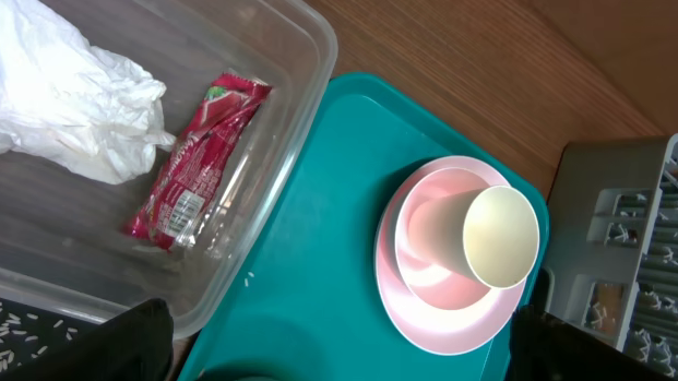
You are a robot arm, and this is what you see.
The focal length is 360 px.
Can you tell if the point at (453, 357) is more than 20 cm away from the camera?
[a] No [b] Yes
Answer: [b]
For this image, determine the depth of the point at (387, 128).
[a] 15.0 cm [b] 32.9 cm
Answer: [b]
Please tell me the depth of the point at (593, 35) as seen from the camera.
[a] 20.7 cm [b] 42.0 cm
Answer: [b]
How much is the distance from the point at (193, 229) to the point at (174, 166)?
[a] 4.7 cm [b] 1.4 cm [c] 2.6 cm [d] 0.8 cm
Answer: [a]
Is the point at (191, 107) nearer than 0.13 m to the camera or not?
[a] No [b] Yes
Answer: [a]
